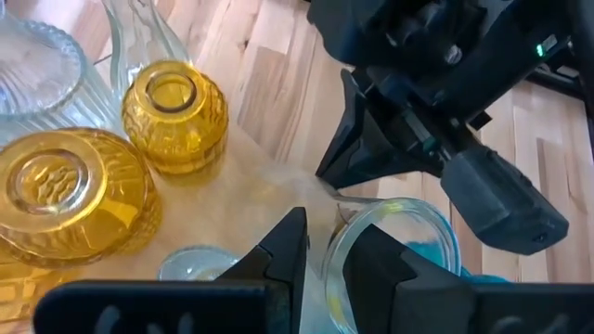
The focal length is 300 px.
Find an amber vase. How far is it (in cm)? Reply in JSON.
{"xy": [81, 203], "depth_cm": 12.9}
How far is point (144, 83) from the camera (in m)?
0.157
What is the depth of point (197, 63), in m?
0.320
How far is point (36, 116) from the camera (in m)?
0.146
